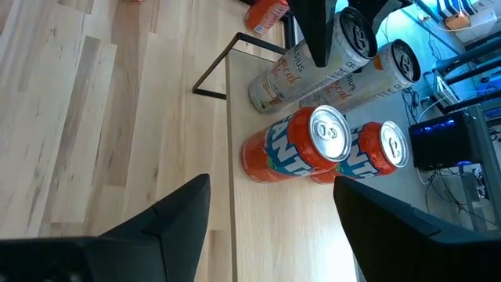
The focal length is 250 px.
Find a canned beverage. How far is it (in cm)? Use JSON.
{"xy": [298, 148], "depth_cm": 22.6}
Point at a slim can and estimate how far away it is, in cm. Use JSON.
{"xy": [261, 18], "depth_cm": 55.5}
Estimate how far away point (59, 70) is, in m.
0.363
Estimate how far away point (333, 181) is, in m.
0.346
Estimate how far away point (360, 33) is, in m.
0.244
